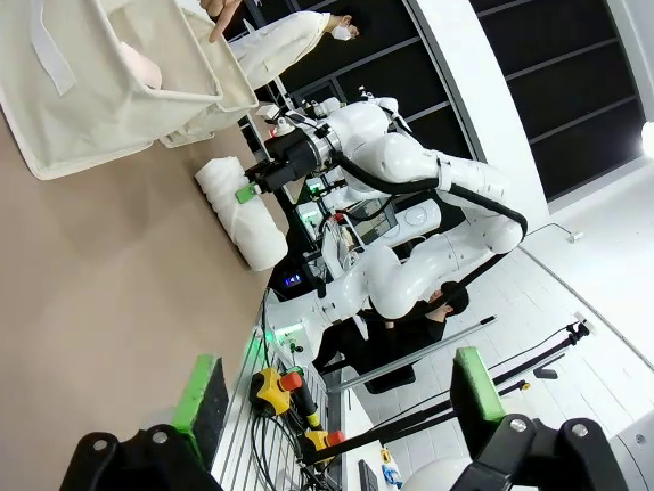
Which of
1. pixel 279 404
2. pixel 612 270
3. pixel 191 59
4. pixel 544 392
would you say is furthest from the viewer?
pixel 612 270

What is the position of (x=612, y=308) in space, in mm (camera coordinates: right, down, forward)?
(2349, 516, 2809)

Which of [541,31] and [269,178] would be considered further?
[541,31]

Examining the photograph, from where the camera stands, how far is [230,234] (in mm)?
702

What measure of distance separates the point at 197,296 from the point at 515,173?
4526 mm

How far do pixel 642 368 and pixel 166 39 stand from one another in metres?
3.15

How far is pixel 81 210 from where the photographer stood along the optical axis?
357 millimetres

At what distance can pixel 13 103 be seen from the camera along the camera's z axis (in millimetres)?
281

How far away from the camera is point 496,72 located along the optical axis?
3.98m

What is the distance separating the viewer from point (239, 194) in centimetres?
67.9

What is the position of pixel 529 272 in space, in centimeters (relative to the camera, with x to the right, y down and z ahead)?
(204.4, 27.6, 383.4)

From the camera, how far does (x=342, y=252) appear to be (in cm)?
267.1

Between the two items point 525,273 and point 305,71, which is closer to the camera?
point 525,273

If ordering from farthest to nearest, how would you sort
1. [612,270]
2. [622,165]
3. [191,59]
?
[622,165] > [612,270] > [191,59]

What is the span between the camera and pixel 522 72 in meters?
3.98

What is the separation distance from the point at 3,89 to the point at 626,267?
13.471 feet

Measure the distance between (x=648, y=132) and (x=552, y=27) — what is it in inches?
65.01

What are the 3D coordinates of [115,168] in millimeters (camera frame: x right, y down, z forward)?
(-253, -93, 444)

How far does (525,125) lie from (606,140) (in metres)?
1.21

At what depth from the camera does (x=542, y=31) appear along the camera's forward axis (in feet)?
12.52

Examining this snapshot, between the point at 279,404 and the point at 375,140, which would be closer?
the point at 375,140

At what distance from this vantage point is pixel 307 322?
3.540 ft

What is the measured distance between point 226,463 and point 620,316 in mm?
3256
